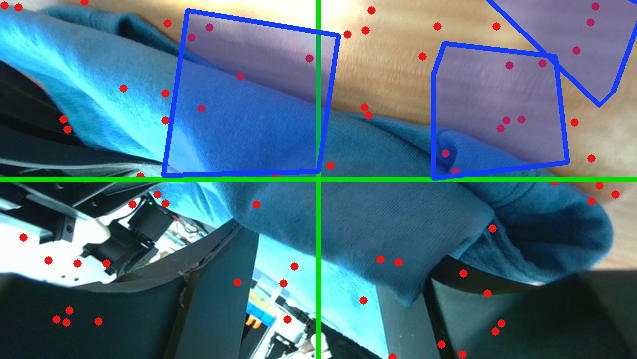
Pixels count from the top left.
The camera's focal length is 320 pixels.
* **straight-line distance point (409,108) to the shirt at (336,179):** 3.0cm
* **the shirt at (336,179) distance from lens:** 9.9cm
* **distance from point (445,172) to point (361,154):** 2.5cm
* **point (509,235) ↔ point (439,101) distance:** 5.0cm
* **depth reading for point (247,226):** 11.0cm
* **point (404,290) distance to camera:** 8.7cm
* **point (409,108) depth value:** 9.3cm
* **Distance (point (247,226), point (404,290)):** 5.5cm
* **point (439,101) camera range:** 8.6cm
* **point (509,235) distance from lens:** 10.0cm
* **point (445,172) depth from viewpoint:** 9.5cm
